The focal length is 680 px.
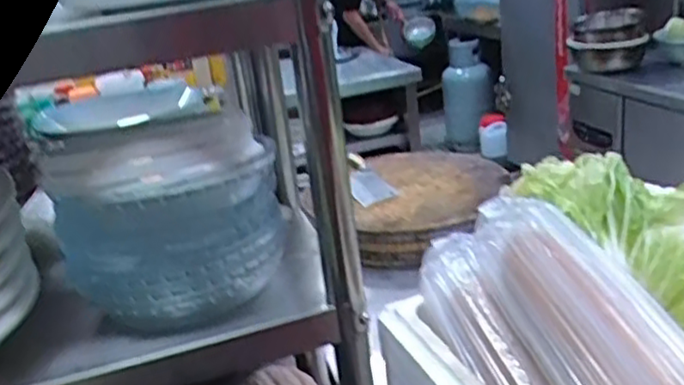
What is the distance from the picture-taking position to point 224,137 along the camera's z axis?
24.98 inches

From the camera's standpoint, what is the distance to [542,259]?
0.545 metres

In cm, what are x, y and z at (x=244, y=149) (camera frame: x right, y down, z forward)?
(-9.2, -4.0, 64.1)

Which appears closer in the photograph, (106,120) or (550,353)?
(550,353)

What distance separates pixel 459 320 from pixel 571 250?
13.0 centimetres

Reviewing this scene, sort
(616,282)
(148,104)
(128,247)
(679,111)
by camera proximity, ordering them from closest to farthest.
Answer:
(616,282) < (128,247) < (148,104) < (679,111)

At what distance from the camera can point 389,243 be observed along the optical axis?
54.13 inches

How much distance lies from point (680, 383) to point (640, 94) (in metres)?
2.469

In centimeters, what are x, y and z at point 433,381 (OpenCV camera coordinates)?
(8.0, 16.5, 59.0)

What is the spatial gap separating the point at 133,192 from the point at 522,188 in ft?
1.228

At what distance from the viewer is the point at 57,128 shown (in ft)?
3.323

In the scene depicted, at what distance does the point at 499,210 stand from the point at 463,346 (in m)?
0.130

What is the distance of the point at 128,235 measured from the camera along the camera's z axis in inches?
23.25

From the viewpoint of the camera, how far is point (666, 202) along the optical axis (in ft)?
2.019

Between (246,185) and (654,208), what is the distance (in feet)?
1.222

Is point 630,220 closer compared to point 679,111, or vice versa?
point 630,220

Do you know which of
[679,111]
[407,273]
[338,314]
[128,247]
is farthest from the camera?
[679,111]

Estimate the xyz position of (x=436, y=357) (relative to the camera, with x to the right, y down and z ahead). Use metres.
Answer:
(0.085, 0.149, 0.613)

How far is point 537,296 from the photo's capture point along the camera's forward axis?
0.536m

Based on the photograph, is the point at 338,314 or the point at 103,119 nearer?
the point at 338,314

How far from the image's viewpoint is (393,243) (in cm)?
137.4

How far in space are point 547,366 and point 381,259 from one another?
2.796ft

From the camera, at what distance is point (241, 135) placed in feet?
2.149
